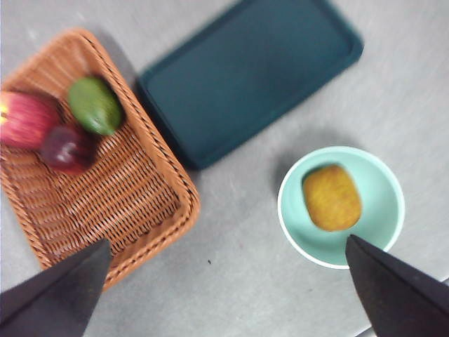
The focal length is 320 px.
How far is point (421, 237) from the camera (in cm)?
35.2
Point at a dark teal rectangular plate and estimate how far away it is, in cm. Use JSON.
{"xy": [252, 78], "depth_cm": 41.0}
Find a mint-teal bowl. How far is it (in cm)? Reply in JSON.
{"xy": [384, 184], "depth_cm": 33.8}
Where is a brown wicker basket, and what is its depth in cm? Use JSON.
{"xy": [132, 203], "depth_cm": 41.0}
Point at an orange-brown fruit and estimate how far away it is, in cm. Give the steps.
Pixel: (331, 198)
Edge pixels: (320, 167), (343, 229)
Span in pixels = sqrt((343 - 320)^2 + (229 - 167)^2) = 66 px
Real span: about 7.0 cm
Distance = focal length * real span / span in pixels = 320 * 7.0 / 66 = 33.9 cm
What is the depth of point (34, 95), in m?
0.420
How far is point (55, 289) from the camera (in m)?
0.089
